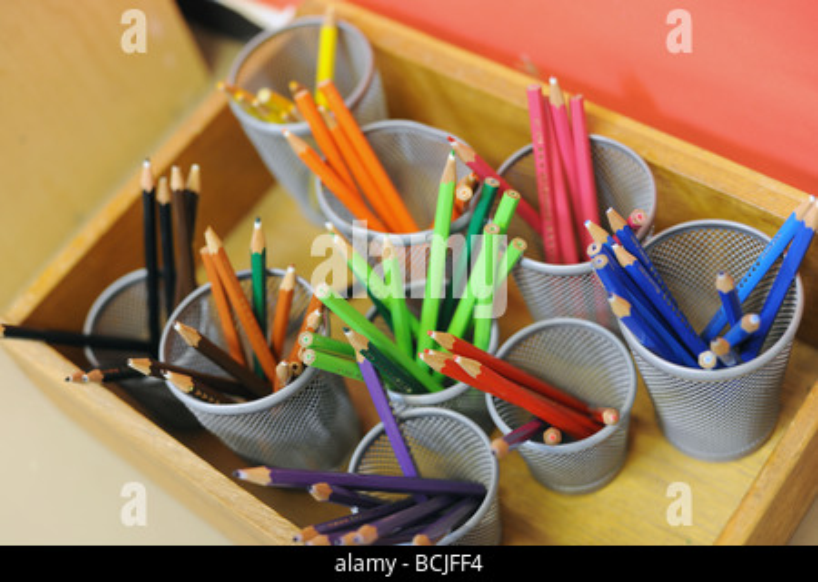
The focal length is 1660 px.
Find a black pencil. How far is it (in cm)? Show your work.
Pixel: (149, 251)
Endpoints: (146, 160), (153, 351)
Size in the image = sqrt((153 - 146)**2 + (351 - 160)**2) = 191 px
Actual size ~ 11.3 cm
Distance = focal length * actual size / size in the image = 1660 * 11.3 / 191 = 98.2 cm
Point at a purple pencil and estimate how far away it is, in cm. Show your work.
Pixel: (359, 481)
Endpoints: (233, 473), (484, 488)
Size in the image = sqrt((484 - 233)**2 + (488 - 473)**2) = 251 px
Actual size ~ 12.9 cm
Distance = focal length * actual size / size in the image = 1660 * 12.9 / 251 = 85.3 cm
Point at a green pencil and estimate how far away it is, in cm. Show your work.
Pixel: (437, 255)
Endpoints: (422, 364), (451, 151)
Size in the image = sqrt((451 - 422)**2 + (364 - 151)**2) = 215 px
Actual size ~ 11.5 cm
Distance = focal length * actual size / size in the image = 1660 * 11.5 / 215 = 88.8 cm
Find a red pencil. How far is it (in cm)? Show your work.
Pixel: (522, 377)
Endpoints: (429, 333), (617, 421)
Size in the image = sqrt((617 - 429)**2 + (421 - 333)**2) = 208 px
Actual size ~ 10.6 cm
Distance = focal length * actual size / size in the image = 1660 * 10.6 / 208 = 84.6 cm
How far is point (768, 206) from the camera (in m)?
0.898
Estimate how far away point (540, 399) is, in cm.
87.6
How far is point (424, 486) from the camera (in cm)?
88.1
